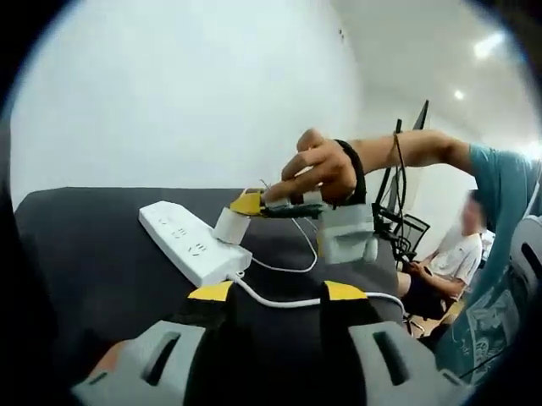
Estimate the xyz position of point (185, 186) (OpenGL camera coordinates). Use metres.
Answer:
(-0.311, 0.060, -0.568)

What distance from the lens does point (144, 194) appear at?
1.304 ft

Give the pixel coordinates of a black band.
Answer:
[356, 169]

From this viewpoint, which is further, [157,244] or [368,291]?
[368,291]

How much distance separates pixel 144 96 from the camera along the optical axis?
1.053 feet

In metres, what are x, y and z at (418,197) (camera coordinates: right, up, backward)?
(1.956, 0.082, -1.836)

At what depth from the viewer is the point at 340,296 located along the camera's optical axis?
3.35 inches

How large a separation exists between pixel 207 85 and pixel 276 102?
0.392m

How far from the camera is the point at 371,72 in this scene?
6.114 feet

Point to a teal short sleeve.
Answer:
(500, 182)

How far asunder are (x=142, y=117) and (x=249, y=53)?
46.4 cm

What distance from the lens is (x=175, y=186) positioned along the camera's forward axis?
535 millimetres

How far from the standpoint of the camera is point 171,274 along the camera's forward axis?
0.189 metres

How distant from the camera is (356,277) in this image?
1.034ft

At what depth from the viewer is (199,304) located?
0.076 meters

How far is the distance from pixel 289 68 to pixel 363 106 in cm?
193.5

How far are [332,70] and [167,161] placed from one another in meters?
1.334

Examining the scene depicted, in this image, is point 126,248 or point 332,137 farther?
point 332,137
